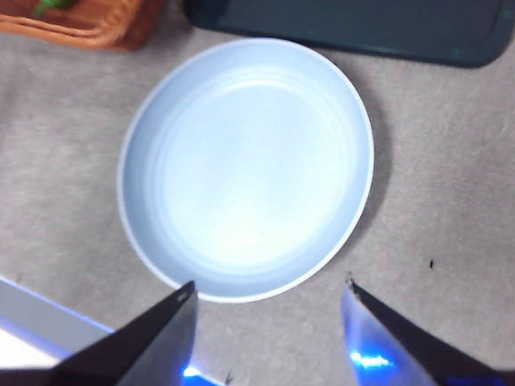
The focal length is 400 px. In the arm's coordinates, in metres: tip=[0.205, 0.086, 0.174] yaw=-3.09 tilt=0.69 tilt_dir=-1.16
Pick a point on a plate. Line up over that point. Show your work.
Plate: pixel (246, 165)
Spot straight below the gripper: (338, 319)
Gap right in the image ≈ -0.067 m
Gap up in the image ≈ 0.118 m
Image right, in the arm's axes = (cos(yaw), sin(yaw)) = (cos(-3.09), sin(-3.09)) = (-0.999, -0.052)
Image up, in the arm's axes = (-sin(yaw), cos(yaw)) = (0.052, -0.999)
Move = gap right × image right + gap up × image up = -0.067 × (-0.999, -0.052) + 0.118 × (0.052, -0.999) = (0.073, -0.114) m
Target = tip + move = (0.205, 0.086) + (0.073, -0.114) = (0.278, -0.028) m
Distance to move = √(0.073² + (-0.114)²) = 0.135 m
Lined up before the move (within 0.02 m)? 0.135 ≥ 0.02, so no
